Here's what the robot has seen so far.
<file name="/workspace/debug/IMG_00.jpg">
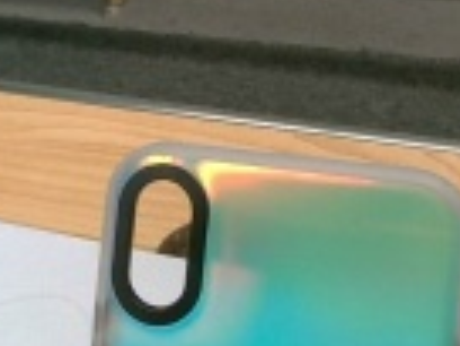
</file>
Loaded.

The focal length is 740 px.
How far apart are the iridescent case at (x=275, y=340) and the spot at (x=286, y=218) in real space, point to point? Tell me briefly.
Roughly 2.4 centimetres in a straight line.
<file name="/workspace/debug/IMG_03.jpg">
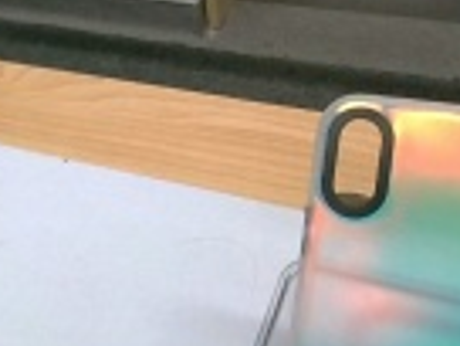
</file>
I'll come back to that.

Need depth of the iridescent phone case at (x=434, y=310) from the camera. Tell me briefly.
21.3 centimetres from the camera.
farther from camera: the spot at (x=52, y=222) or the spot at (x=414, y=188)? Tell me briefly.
The spot at (x=52, y=222), by depth.
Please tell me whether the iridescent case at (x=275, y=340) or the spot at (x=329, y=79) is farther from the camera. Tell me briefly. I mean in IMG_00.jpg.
The spot at (x=329, y=79), by depth.
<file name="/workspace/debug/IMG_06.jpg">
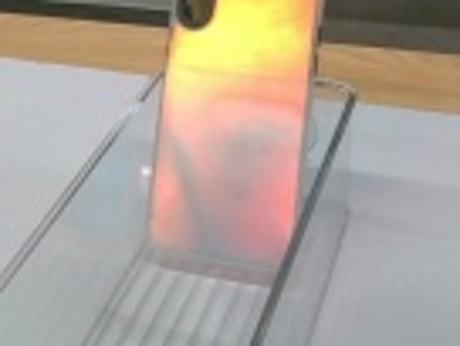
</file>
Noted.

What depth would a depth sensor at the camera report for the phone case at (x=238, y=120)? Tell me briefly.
34.4 centimetres or so.
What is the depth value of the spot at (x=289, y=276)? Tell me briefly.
About 25.8 centimetres from the camera.
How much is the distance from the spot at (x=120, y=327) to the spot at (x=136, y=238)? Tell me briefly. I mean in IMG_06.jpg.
About 4.9 centimetres apart.
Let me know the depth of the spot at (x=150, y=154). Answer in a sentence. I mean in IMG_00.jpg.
It's roughly 15.1 centimetres from the lens.
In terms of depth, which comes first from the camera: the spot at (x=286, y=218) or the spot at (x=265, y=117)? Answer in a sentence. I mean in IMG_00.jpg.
The spot at (x=286, y=218) sits closer.
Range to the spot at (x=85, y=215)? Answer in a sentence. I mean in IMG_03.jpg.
It's about 35.9 centimetres away.
